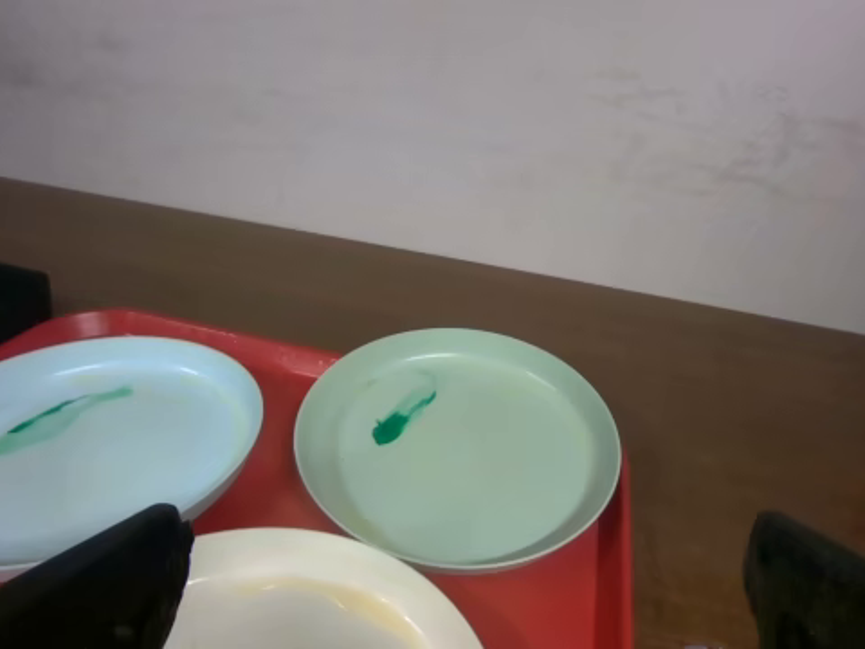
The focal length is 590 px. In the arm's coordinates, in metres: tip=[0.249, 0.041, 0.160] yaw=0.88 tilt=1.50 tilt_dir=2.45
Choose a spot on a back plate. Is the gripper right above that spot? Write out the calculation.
Back plate: at (458, 442)
Spot straight below the gripper: below the image
Gap right in the image ≈ 0.011 m
Gap up in the image ≈ 0.211 m
Image right, in the arm's axes = (cos(yaw), sin(yaw)) = (cos(0.88), sin(0.88)) = (0.637, 0.771)
Image up, in the arm's axes = (-sin(yaw), cos(yaw)) = (-0.771, 0.637)
Move = gap right · image right + gap up · image up = 0.011 · (0.637, 0.771) + 0.211 · (-0.771, 0.637) = (-0.156, 0.143) m
New position = tip + move = (0.249, 0.041) + (-0.156, 0.143) = (0.093, 0.184) m
Length of the move = √((-0.156)² + 0.143²) = 0.212 m
Lined up (within 0.02 m)? 0.212 ≥ 0.02, so no
